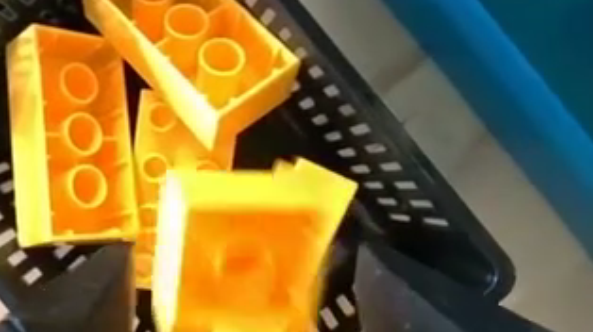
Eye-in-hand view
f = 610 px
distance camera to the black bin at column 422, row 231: 19 cm
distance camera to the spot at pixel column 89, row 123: 18 cm
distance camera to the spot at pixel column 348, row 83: 17 cm
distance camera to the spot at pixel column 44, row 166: 17 cm
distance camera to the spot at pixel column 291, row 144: 21 cm
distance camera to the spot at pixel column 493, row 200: 23 cm
